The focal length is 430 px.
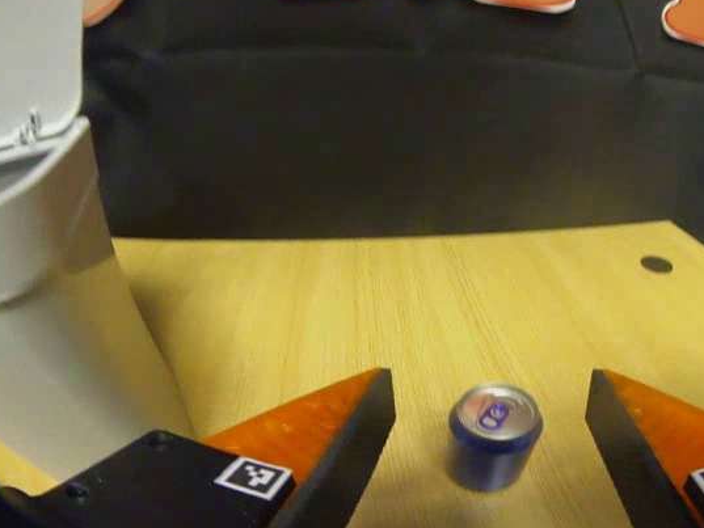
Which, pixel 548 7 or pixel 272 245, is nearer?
pixel 548 7

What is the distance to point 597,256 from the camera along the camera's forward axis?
0.583 metres

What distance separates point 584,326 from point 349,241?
0.391 m

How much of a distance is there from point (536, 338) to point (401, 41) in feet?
1.456

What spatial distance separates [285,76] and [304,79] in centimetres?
2.7

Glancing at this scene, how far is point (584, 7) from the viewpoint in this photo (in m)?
0.367

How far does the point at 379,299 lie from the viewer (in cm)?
56.9

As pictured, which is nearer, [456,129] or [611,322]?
[611,322]

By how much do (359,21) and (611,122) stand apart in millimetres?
391

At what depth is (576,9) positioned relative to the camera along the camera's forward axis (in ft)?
1.221

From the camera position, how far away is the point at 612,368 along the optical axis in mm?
397

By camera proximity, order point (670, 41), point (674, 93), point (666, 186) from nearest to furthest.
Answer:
point (670, 41), point (674, 93), point (666, 186)

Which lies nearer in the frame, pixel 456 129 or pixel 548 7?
pixel 548 7

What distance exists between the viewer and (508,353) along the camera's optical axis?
452 mm

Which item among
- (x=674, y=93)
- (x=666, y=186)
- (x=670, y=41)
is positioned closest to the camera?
(x=670, y=41)

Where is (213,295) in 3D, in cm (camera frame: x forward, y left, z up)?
(59.3, 20.5, -5.7)

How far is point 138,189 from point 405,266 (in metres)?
0.456

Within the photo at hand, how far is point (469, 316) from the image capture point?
0.516 metres

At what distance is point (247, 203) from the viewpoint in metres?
0.626

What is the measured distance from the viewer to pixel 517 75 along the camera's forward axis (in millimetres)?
455

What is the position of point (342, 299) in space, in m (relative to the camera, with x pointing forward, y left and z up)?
(0.573, 0.014, -0.055)

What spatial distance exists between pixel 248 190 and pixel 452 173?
30.4 cm

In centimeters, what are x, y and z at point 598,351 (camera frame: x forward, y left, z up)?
(42.4, -27.6, -13.0)
